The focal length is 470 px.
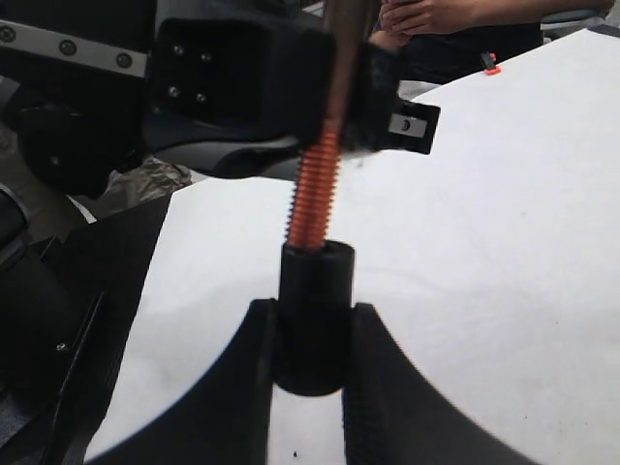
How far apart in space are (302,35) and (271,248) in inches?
14.56

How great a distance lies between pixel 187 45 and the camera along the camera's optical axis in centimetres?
11.2

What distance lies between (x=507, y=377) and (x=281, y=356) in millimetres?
202

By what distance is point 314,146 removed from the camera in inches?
4.15

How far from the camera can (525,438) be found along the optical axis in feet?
0.770

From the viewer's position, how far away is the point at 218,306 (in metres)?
0.417

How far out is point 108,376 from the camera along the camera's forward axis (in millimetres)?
398

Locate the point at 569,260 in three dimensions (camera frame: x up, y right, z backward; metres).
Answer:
(-0.031, 0.168, -0.312)

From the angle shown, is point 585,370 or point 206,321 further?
point 206,321

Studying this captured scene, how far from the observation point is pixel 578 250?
1.036ft

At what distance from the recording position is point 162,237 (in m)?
0.574

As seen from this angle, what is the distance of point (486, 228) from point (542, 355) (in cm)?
12.1

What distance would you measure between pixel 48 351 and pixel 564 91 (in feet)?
1.822

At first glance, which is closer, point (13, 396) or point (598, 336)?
point (598, 336)

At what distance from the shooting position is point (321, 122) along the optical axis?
10.5cm

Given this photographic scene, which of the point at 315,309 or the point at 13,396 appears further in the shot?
the point at 13,396

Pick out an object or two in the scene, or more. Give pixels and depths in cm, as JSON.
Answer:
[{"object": "black sleeve", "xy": [312, 300], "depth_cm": 10.4}]

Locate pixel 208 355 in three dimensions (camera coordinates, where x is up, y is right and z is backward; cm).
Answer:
(-11.1, -8.0, -37.1)
